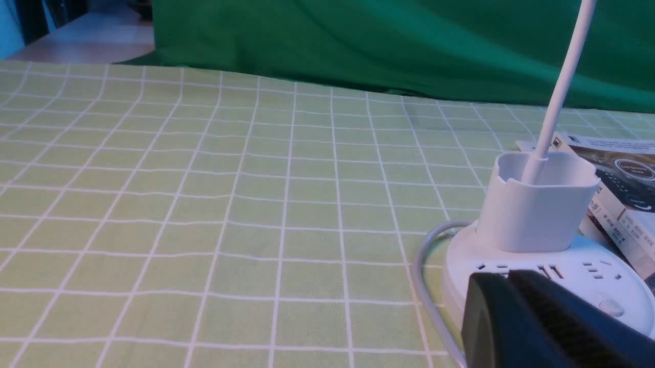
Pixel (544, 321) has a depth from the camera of 9.5cm.
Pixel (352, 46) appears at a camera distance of 61.2cm.
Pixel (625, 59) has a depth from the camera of 62.3cm.
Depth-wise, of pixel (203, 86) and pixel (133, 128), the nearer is pixel (133, 128).
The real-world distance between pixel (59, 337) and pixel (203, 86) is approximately 38.0cm.
